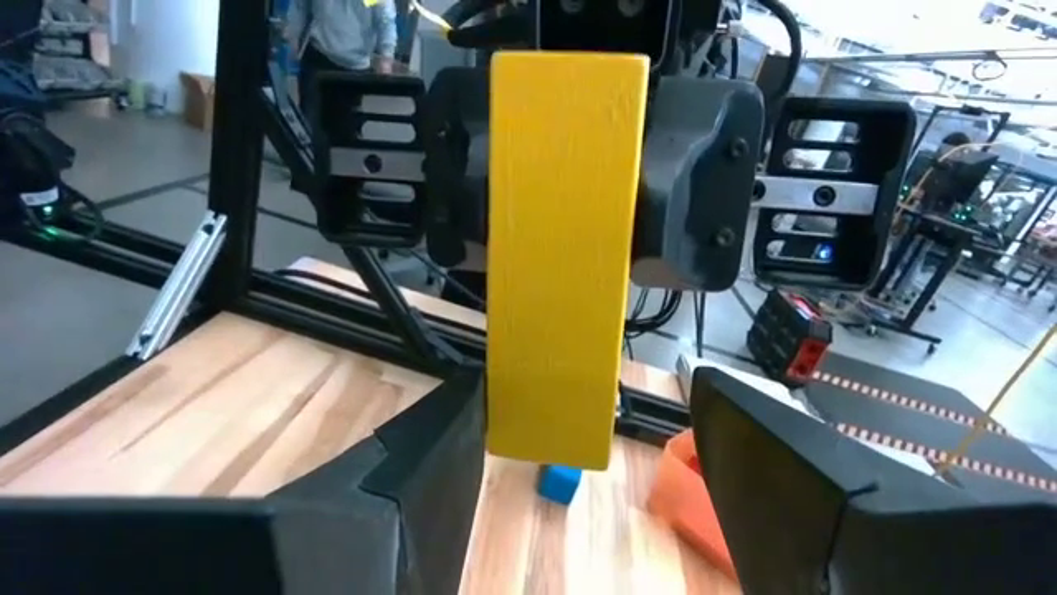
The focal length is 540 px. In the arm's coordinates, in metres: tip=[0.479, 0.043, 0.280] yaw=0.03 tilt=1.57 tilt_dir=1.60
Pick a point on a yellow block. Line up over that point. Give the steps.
Yellow block: pixel (567, 96)
Going straight down, the gripper lands at: (588, 392)
Offset right in the image ≈ -0.022 m
Offset up in the image ≈ 0.001 m
Image right, in the arm's axes = (cos(yaw), sin(yaw)) = (cos(0.03), sin(0.03)) = (1.000, 0.030)
Image up, in the arm's axes = (-sin(yaw), cos(yaw)) = (-0.030, 1.000)
Move = offset right × image right + offset up × image up = -0.022 × (1.000, 0.030) + 0.001 × (-0.030, 1.000) = (-0.022, 0.000) m
Goal = tip + move = (0.479, 0.043) + (-0.022, 0.000) = (0.457, 0.043) m
Distance to move = √((-0.022)² + 0.000²) = 0.022 m
Already lined up (within 0.02 m)? 0.022 ≥ 0.02, so no
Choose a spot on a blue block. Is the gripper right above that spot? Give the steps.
Blue block: pixel (564, 480)
Going straight down, the gripper lands at: (588, 392)
Offset right in the image ≈ 0.085 m, ignoring height (the point only appears left of the landing spot because of the viewpoint)
Offset up in the image ≈ 0.284 m, ignoring height (the point only appears below the landing spot because of the viewpoint)
Image right, in the arm's axes = (cos(yaw), sin(yaw)) = (cos(0.03), sin(0.03)) = (1.000, 0.030)
Image up, in the arm's axes = (-sin(yaw), cos(yaw)) = (-0.030, 1.000)
Move = offset right × image right + offset up × image up = 0.085 × (1.000, 0.030) + 0.284 × (-0.030, 1.000) = (0.076, 0.287) m
Goal = tip + move = (0.479, 0.043) + (0.076, 0.287) = (0.555, 0.330) m
Distance to move = √(0.076² + 0.287²) = 0.297 m
Lined up (within 0.02 m)? 0.297 ≥ 0.02, so no
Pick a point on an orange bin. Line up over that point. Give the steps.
Orange bin: pixel (681, 501)
Going straight down, the gripper lands at: (588, 392)
Offset right in the image ≈ 0.195 m
Offset up in the image ≈ 0.289 m, ignoring height (the point only appears below the landing spot because of the viewpoint)
Image right, in the arm's axes = (cos(yaw), sin(yaw)) = (cos(0.03), sin(0.03)) = (1.000, 0.030)
Image up, in the arm's axes = (-sin(yaw), cos(yaw)) = (-0.030, 1.000)
Move = offset right × image right + offset up × image up = 0.195 × (1.000, 0.030) + 0.289 × (-0.030, 1.000) = (0.186, 0.295) m
Goal = tip + move = (0.479, 0.043) + (0.186, 0.295) = (0.665, 0.338) m
Distance to move = √(0.186² + 0.295²) = 0.349 m
Already lined up (within 0.02 m)? 0.349 ≥ 0.02, so no
